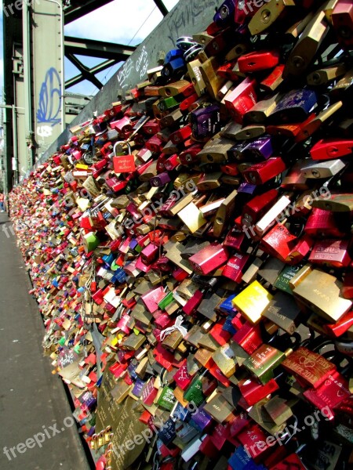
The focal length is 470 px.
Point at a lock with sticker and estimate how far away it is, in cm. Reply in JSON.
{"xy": [123, 160], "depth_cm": 114.1}
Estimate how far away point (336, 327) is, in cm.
86.1
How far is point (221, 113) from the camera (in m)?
0.963
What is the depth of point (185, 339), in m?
0.997
